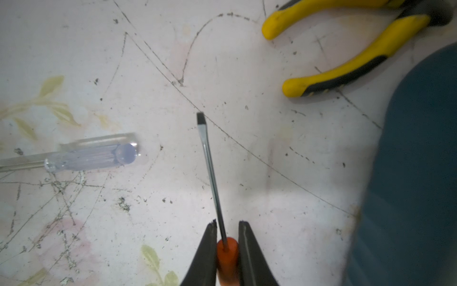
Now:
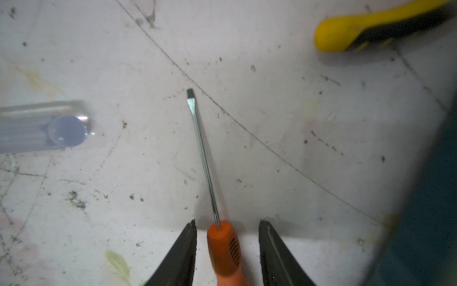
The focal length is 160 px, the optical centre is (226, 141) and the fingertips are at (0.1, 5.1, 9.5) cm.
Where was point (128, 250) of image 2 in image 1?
[159, 244]
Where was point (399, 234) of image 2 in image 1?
[363, 222]
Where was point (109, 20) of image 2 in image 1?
[155, 83]
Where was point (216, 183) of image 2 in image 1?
[225, 188]
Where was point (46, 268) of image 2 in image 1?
[95, 262]
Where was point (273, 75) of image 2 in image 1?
[260, 111]
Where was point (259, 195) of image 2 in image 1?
[257, 195]
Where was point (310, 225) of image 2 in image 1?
[297, 218]
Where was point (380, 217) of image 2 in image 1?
[350, 210]
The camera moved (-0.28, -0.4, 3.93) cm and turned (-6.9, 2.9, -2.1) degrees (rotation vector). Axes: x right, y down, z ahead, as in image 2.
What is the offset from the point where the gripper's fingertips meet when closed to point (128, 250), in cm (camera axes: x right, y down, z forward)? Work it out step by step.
In image 1: (159, 244)
Lens distortion: small
Without the rotation = (159, 244) rotated by (6.9, -2.9, 2.1) degrees = (151, 218)
Disparity in y = 218 - 250 = -32 px
Pixels from centre = 218 - 141 = 77 px
Depth = (focal length * move down - pixels from centre * move ahead) / disparity = (160 * (-0.4) - 77 * 3.93) / (-32) = (-64 - 302.61) / (-32) = -366.61 / (-32) = 11.5 cm
Right of the camera ~ -7.0 cm
Down from the camera ~ 7.3 cm
Offset = (right, down, depth) - fingertips = (-7.0, 7.3, 11.5) - (0.1, 5.1, 9.5) = (-7.1, 2.2, 2.0) cm
Would closing now pinch that exact spot? no
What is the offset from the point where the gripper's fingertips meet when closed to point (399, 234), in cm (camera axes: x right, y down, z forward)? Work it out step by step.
In image 1: (363, 222)
Lens distortion: small
Without the rotation = (363, 222) rotated by (6.9, -2.9, 2.1) degrees = (341, 201)
Disparity in x = 341 - 399 = -58 px
Pixels from centre = 341 - 226 = 115 px
Depth = (focal length * move right - pixels from centre * move ahead) / disparity = (160 * (-0.28) - 115 * 3.93) / (-58) = (-44.8 - 451.95) / (-58) = -496.75 / (-58) = 8.6 cm
Right of the camera ~ 9.3 cm
Down from the camera ~ 4.7 cm
Offset = (right, down, depth) - fingertips = (9.3, 4.7, 8.6) - (0.1, 5.1, 9.5) = (9.2, -0.4, -0.9) cm
Would closing now pinch that exact spot? no
